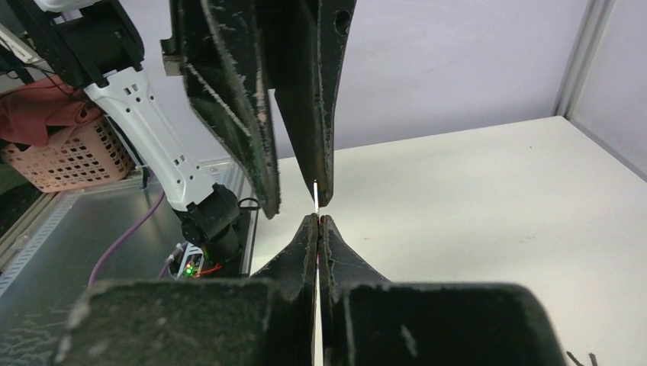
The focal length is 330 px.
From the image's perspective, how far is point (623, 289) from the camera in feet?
1.44

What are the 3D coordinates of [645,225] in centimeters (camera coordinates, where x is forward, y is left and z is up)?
(51.0, -50.3, -6.4)

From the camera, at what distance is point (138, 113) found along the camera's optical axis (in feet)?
1.33

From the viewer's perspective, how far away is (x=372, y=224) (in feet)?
1.95

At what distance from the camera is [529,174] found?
630 millimetres

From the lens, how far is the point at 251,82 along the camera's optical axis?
0.416ft

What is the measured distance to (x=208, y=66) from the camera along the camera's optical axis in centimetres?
15.1

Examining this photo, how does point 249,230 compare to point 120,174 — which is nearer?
point 249,230

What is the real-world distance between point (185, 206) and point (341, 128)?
0.45 meters

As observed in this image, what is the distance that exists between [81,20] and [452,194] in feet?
1.98

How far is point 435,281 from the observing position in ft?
1.61

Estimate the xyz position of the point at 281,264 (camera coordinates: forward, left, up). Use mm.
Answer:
(88, 11, -22)

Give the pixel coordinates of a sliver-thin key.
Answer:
(316, 195)

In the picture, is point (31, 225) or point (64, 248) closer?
point (64, 248)

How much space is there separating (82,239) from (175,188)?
0.40 metres

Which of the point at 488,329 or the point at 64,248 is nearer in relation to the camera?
the point at 488,329

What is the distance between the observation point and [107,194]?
2.622 ft

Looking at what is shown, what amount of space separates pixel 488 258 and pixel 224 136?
481 millimetres
